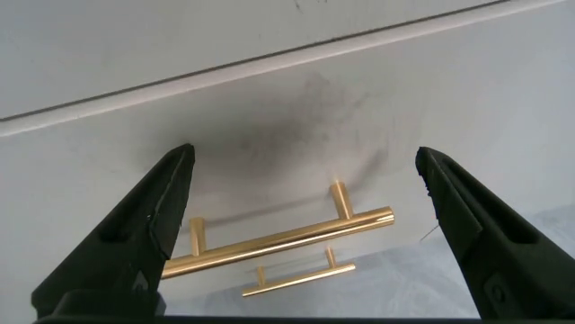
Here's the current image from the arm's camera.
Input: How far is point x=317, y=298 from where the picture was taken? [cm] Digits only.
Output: 57.9
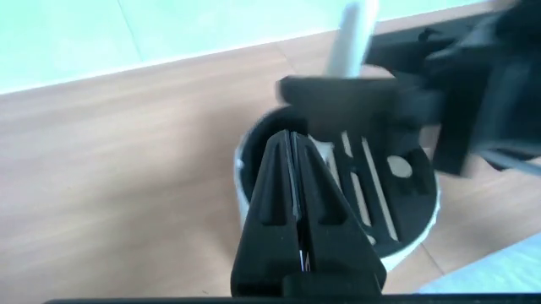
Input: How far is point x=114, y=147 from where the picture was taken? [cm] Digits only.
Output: 42.8
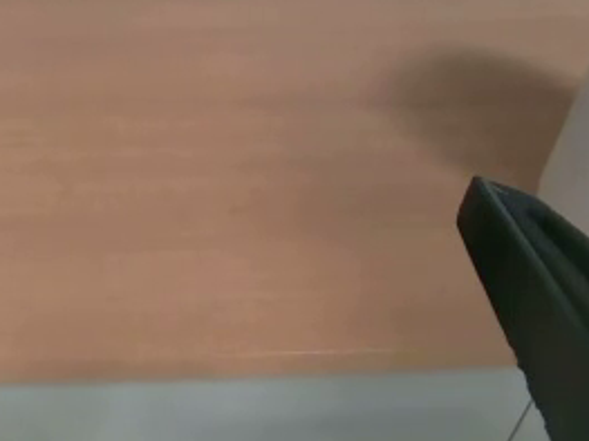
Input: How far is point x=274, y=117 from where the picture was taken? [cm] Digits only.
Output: 53.6
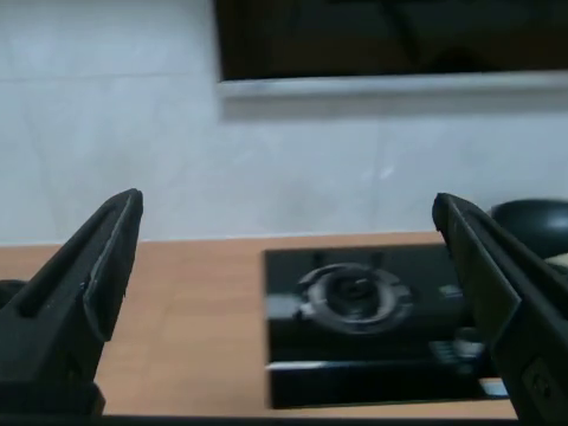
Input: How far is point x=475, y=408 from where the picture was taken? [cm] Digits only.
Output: 53.6
